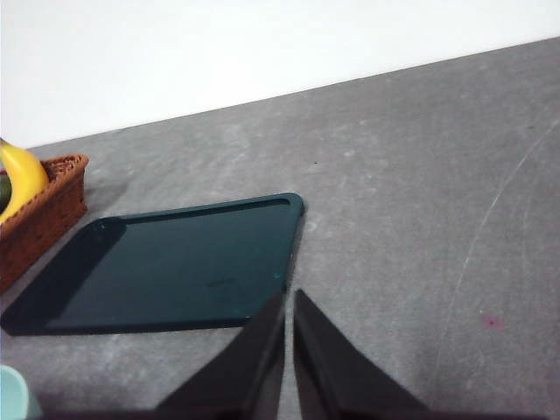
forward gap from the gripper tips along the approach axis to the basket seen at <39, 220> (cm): 29.9
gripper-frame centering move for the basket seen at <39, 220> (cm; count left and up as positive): 27.2, -9.7
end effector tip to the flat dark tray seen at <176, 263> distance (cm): 26.2
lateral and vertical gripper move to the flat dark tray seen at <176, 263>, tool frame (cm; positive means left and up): 10.2, -10.7
